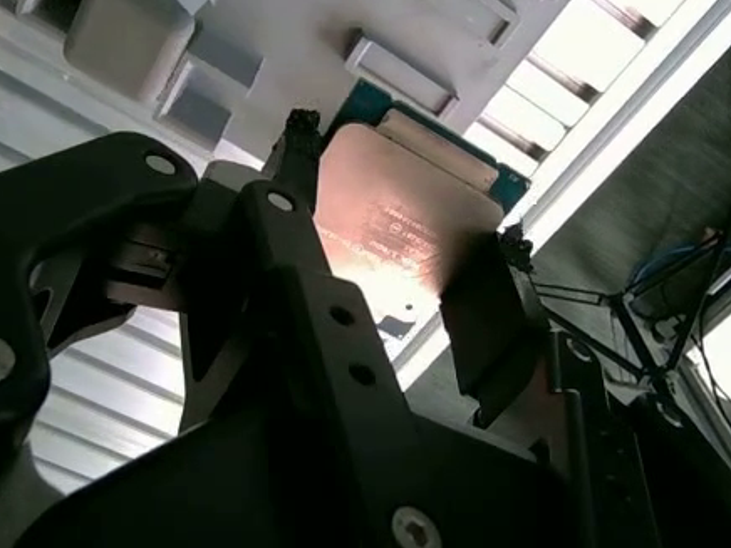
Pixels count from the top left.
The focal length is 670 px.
Question: Can you tell how far pixel (632,481) is from the camera in cm?
Answer: approx. 8.8 centimetres

Question: How far is pixel (368,270) away from pixel (678,235) in cm?
Answer: approx. 140.3 centimetres

Question: the depth at pixel (607,86) in cm?
Answer: approx. 34.3 centimetres

Question: Based on this photo, what's the distance between pixel (632,481) and pixel (198,237) in cm?
Answer: approx. 7.0 centimetres

Question: What depth does the camera see pixel (332,37) at in cm?
Answer: approx. 32.1 centimetres

Question: Camera distance of pixel (198,237) in cm?
Answer: approx. 10.2 centimetres

Question: Compare the depth of pixel (416,270) and pixel (678,235); which is closer to the camera?
Answer: pixel (416,270)

